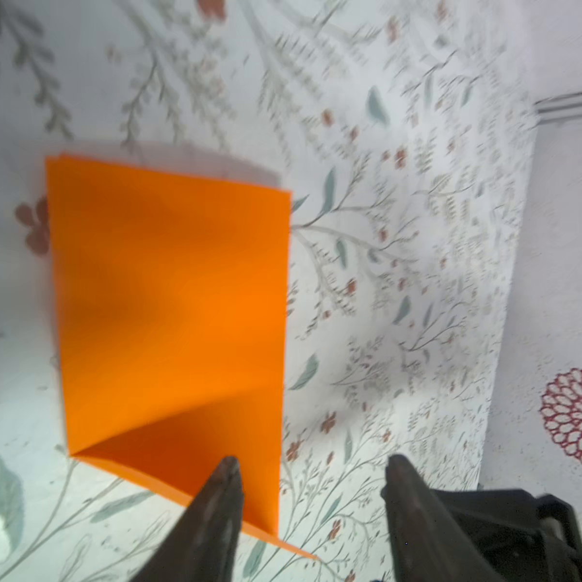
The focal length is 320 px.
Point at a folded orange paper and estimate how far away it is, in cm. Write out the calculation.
Pixel: (170, 313)
Endpoints: (61, 366), (284, 350)
Size in the image = √((284 − 61)² + (366 − 350)²) = 224 px
Physical size ≈ 10.1 cm
Depth = focal length × physical size ÷ size in the image = 320 × 10.1 ÷ 224 = 14.4 cm
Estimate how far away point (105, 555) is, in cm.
13.2
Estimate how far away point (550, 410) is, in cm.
65.1
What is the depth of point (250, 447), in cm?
17.8
